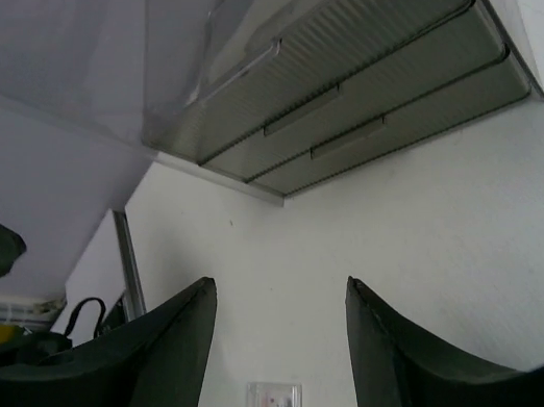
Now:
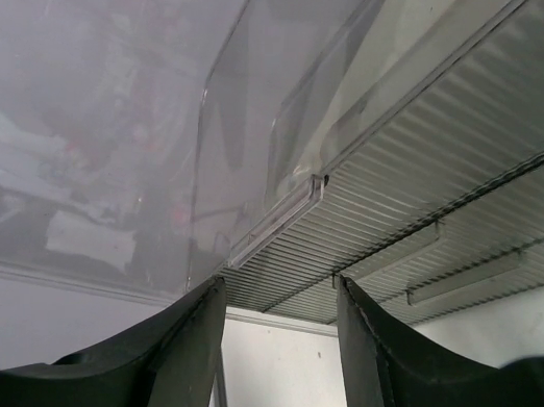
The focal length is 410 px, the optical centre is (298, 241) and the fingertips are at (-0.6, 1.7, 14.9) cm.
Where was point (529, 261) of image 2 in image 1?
[390, 125]
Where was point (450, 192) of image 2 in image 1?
[347, 63]
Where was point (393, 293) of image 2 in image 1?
[301, 151]
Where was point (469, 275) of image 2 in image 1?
[352, 135]
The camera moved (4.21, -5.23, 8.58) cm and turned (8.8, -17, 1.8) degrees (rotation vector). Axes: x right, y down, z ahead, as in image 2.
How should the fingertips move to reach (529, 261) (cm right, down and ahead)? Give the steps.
Same point in image 1: (390, 125)
Lens distortion: small
Corrected for the turn = (390, 125) rotated by (-8.8, 17, -1.8) degrees = (522, 176)
Shift in y = 176 − 261 = -85 px
Pixels from centre = 176 − 241 = -65 px
Depth = (focal length × move down − pixels from centre × move ahead) ÷ shift = (410 × (-5.23) − (-65) × 8.58) ÷ (-85) = (-2144.3 − (-557.7)) ÷ (-85) = -1586.6 ÷ (-85) = 18.7 cm
Right of the camera = (x − centre x) × depth ÷ focal length = (529 − 298) × 18.7 ÷ 410 = 10.5 cm
Down from the camera = (y − centre y) × depth ÷ focal length = (261 − 241) × 18.7 ÷ 410 = 0.9 cm
Offset = (right, down, depth) − fingertips = (10.5, 0.9, 18.7) − (-0.6, 1.7, 14.9) = (11.1, -0.8, 3.8) cm
Between the fingers? no
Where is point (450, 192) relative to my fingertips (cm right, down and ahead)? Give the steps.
Same point in image 1: (347, 63)
Lens distortion: small
Corrected for the turn = (347, 63) rotated by (-8.8, 17, -1.8) degrees = (468, 120)
Shift in y = 120 − 192 = -72 px
Pixels from centre = 120 − 241 = -121 px
Depth = (focal length × move down − pixels from centre × move ahead) ÷ shift = (410 × (-5.23) − (-121) × 8.58) ÷ (-72) = (-2144.3 − (-1038.18)) ÷ (-72) = -1106.12 ÷ (-72) = 15.4 cm
Right of the camera = (x − centre x) × depth ÷ focal length = (450 − 298) × 15.4 ÷ 410 = 5.7 cm
Down from the camera = (y − centre y) × depth ÷ focal length = (192 − 241) × 15.4 ÷ 410 = -1.8 cm
Offset = (right, down, depth) − fingertips = (5.7, -1.8, 15.4) − (-0.6, 1.7, 14.9) = (6.3, -3.5, 0.5) cm
Between the fingers? no
